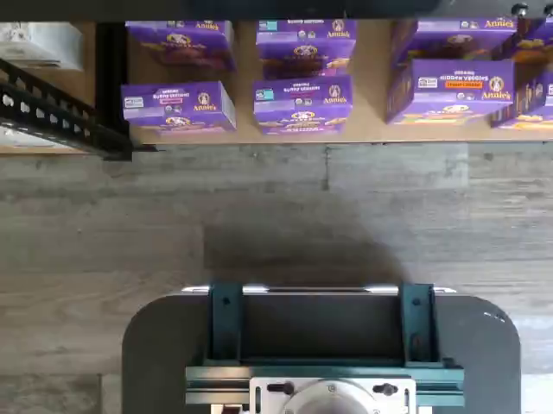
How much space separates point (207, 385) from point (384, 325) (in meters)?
0.23

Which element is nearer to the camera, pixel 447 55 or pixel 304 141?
pixel 447 55

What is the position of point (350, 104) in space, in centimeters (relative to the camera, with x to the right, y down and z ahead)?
(9.2, -15.4, 71.9)

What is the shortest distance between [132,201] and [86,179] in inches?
3.81

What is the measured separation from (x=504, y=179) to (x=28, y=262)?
3.004 feet

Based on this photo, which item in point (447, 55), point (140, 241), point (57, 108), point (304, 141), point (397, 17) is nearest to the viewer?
point (397, 17)

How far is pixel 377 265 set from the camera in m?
0.99

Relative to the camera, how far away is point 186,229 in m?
1.00

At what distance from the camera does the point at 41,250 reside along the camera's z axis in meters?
1.01

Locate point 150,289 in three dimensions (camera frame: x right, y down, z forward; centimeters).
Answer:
(-25.6, 14.0, 100.2)

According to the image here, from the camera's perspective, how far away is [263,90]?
0.72 meters

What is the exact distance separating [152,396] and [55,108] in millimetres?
387

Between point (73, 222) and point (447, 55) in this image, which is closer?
point (447, 55)

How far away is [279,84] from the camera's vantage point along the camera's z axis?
717 millimetres

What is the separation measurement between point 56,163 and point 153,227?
0.728ft

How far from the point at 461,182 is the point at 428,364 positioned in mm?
480

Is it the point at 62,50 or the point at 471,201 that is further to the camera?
the point at 471,201

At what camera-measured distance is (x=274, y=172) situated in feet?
3.26

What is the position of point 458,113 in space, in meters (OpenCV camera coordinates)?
(0.263, -0.155, 0.789)

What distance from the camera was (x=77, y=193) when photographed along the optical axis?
3.298 ft

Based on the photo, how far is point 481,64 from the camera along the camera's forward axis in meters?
0.71

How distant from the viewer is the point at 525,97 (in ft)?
2.53

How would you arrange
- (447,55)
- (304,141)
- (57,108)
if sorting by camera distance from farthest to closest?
(304,141) > (447,55) > (57,108)
